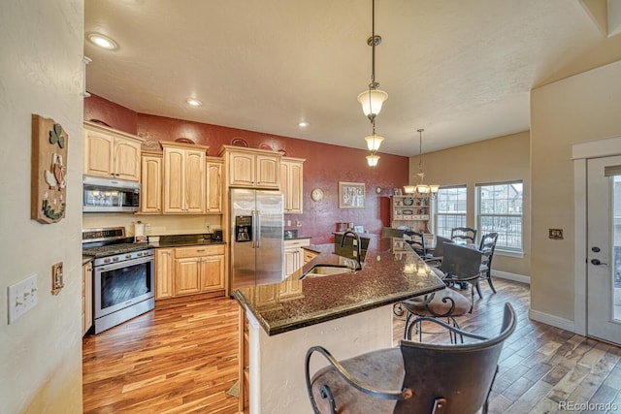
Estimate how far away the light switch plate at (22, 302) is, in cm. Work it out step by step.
Edge pixels: (36, 275), (8, 324)
Actual size ≈ 19.2 cm
Apparent size = √((36 − 8)² + (324 − 275)²) = 56 px
Focal length ≈ 240 px
Depth = focal length × actual size / apparent size = 240 × 19.2 / 56 = 82.3 cm
